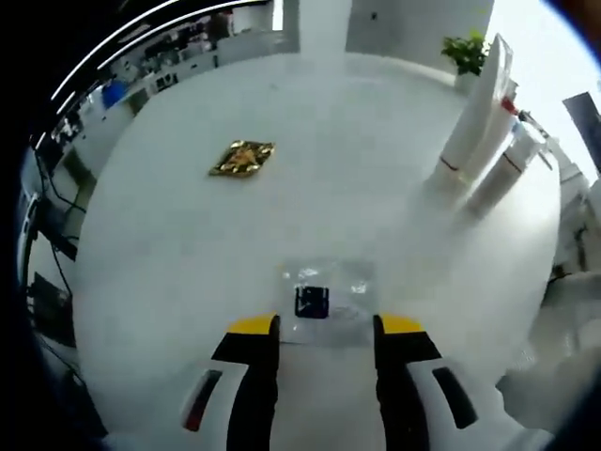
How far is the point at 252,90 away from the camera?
1.085 ft

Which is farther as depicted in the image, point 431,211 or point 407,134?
point 407,134

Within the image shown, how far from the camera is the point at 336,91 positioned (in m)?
0.324

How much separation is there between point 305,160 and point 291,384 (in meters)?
0.202

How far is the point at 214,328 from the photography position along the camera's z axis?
114 mm

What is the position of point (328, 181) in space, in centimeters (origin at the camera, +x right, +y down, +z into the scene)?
(0.9, -4.7, 18.6)

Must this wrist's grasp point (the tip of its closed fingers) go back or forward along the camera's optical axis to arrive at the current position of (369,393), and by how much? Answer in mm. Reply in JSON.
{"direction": "back", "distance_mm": 28}

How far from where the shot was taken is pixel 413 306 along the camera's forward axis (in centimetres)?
12.8

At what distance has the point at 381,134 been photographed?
0.784 feet

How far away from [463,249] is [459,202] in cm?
6.2

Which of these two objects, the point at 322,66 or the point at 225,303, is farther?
the point at 322,66

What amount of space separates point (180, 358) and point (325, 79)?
542mm

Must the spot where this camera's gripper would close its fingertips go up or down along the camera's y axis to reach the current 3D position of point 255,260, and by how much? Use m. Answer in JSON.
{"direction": "up", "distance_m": 0.028}

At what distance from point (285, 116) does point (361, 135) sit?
117 mm

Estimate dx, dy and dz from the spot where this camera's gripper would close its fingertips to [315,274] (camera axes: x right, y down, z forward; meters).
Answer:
(0.000, -0.019, 0.015)

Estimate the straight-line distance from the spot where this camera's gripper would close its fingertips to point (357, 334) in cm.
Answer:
3.4

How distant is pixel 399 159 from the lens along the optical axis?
0.212 m

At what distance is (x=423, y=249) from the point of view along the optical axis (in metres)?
0.152

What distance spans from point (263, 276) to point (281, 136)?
0.574 feet

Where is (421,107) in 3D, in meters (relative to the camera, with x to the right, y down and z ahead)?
(0.217, -0.263, 0.323)

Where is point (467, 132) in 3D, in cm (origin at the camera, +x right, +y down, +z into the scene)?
(13.6, -9.0, 12.9)

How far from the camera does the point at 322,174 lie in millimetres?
191

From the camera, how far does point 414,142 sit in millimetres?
238

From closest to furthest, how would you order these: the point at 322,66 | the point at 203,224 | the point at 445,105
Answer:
the point at 203,224
the point at 445,105
the point at 322,66

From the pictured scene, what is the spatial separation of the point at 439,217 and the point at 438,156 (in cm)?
11.5

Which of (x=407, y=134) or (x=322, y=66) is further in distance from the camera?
(x=322, y=66)

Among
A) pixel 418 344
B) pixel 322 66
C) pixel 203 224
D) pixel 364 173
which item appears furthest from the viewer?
pixel 322 66
